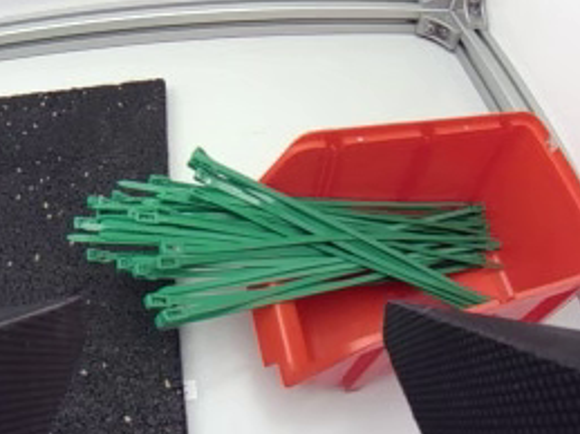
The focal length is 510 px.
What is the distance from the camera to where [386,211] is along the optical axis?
1.300 feet

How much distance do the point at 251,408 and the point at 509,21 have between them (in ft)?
1.612

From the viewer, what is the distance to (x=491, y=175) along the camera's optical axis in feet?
1.328

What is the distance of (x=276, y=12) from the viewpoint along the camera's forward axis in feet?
1.798

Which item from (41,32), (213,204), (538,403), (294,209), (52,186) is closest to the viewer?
(538,403)

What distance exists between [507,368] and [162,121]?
1.415 ft

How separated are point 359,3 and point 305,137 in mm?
331

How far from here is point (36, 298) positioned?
352 mm

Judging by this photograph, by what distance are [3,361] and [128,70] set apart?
1.616 feet

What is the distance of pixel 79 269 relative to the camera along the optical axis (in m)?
0.370

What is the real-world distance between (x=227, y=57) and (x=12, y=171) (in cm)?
26.4

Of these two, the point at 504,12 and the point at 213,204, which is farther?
the point at 504,12

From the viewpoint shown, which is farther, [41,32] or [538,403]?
[41,32]

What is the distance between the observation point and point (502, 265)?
0.415m

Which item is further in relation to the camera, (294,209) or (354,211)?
(354,211)

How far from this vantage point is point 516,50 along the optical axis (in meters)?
0.521

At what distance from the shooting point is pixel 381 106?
0.522 m

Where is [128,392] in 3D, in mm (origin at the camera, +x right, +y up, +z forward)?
(-109, -123, 325)

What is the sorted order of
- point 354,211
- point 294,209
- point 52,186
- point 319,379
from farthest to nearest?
point 52,186 > point 354,211 > point 294,209 > point 319,379

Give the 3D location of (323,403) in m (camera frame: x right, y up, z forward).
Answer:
(0.026, -0.134, 0.348)

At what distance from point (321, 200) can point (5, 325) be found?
0.302 metres

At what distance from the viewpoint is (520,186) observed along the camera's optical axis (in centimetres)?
38.0

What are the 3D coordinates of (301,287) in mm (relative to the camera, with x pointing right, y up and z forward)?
(7, -45, 326)
